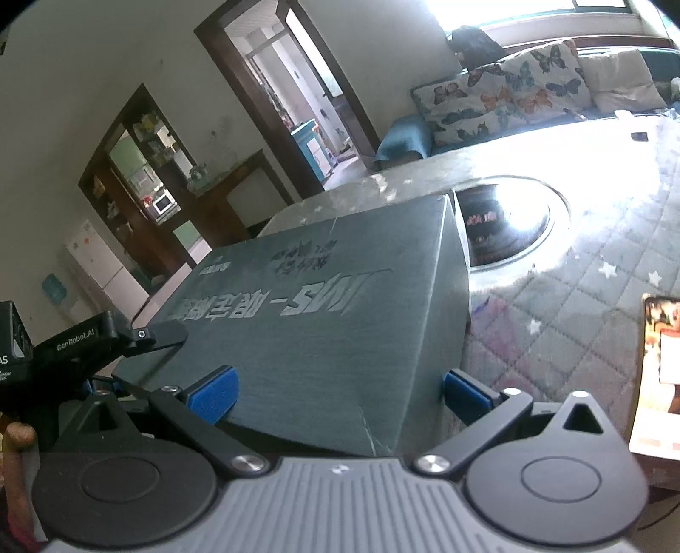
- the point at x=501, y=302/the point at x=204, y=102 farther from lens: the point at x=204, y=102
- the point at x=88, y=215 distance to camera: 3.37 m
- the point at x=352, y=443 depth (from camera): 0.10 m
